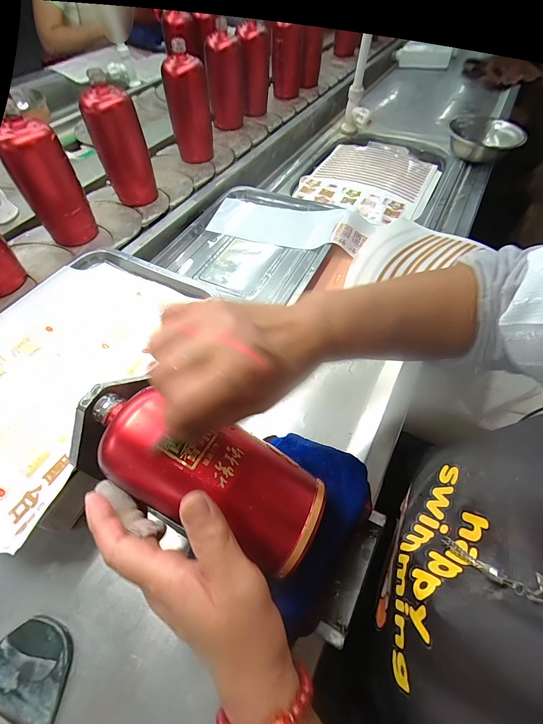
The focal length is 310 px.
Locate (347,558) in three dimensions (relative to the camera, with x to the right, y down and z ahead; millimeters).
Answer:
(67, 174, 278)

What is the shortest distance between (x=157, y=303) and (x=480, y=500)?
402 mm

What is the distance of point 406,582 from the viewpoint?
0.21 meters

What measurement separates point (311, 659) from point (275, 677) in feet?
0.37

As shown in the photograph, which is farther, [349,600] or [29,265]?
[29,265]

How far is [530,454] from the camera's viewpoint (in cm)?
19.8

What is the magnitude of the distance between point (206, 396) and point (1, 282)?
505mm

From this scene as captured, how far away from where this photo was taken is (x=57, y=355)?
38.4cm

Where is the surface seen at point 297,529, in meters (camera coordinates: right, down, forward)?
(0.018, 0.119, 0.223)

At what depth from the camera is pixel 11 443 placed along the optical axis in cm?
32.3

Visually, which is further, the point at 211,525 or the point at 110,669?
the point at 110,669

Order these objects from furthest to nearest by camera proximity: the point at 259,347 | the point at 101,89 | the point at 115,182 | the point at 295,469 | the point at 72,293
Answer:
the point at 115,182
the point at 101,89
the point at 72,293
the point at 295,469
the point at 259,347

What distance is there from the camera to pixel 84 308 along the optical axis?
0.43m

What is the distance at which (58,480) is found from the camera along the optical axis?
0.888 ft

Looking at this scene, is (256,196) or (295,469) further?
(256,196)

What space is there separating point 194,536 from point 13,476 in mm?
239

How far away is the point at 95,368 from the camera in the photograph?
373mm

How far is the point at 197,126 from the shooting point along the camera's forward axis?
66.9 cm

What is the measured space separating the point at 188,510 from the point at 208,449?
0.04m

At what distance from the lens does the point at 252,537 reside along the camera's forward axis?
214mm

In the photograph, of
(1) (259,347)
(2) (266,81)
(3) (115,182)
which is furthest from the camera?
(2) (266,81)

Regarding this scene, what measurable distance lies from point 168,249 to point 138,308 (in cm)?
22.0

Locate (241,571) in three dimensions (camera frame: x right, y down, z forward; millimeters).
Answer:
(-16, 116, 174)
